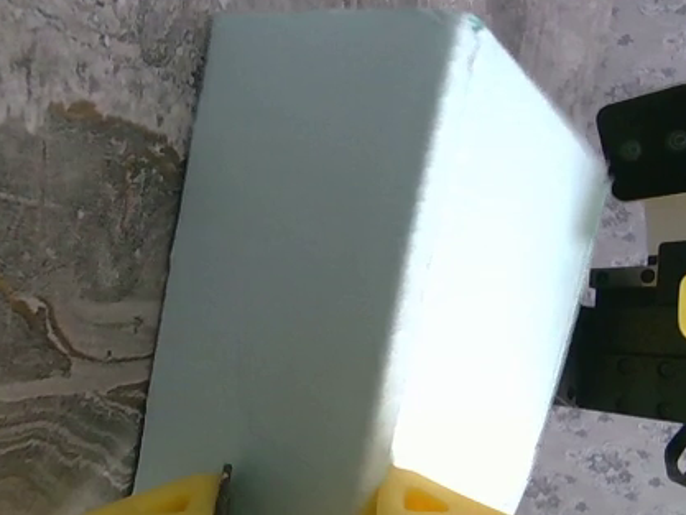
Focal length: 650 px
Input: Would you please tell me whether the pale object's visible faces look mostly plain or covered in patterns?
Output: Mostly plain
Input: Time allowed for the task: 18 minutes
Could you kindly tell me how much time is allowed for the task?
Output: The time allowed for the task is 18 minutes.
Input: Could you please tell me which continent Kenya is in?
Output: Africa
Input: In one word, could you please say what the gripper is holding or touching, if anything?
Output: Box
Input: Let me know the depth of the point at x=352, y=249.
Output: 3.2 inches
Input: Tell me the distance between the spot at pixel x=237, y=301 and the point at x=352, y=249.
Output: 0.8 inches
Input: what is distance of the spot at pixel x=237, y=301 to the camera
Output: 3.6 inches
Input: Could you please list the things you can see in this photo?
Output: I can see a pale, box-like object, yellow gripper fingers, some black equipment, and marbled and floral-patterned surfaces.
